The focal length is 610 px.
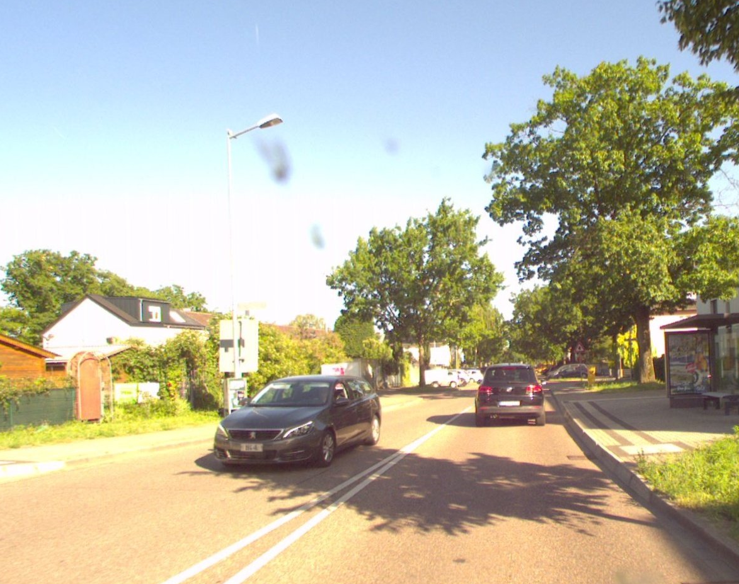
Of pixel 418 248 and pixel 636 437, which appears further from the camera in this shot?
pixel 418 248

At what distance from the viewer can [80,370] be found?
18.2 metres

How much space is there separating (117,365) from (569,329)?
53251mm

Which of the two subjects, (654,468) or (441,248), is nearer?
(654,468)

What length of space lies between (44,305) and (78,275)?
5290mm

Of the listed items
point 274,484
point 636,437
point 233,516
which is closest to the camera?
point 233,516

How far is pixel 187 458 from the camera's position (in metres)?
11.4

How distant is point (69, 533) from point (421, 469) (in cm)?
468

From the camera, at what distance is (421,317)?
43885 mm

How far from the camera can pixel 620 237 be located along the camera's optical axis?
75.2 feet

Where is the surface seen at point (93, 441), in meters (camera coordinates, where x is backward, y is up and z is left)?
(-13.70, -3.13, 5.53)

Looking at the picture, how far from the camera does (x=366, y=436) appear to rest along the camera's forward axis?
470 inches

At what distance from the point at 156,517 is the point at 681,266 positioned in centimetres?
2590

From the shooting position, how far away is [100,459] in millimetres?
11683

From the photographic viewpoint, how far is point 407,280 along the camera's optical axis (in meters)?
42.1

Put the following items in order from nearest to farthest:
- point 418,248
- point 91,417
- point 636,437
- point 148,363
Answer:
1. point 636,437
2. point 91,417
3. point 148,363
4. point 418,248

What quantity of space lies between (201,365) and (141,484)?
49.1ft

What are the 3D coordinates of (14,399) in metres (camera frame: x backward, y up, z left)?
(-15.71, -2.54, 7.94)

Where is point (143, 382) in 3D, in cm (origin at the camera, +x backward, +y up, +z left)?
(-2121, -296, 698)

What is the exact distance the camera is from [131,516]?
6.89m

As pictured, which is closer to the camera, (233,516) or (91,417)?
(233,516)

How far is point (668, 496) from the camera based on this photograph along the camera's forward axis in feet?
19.4

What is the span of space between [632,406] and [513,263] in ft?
54.5
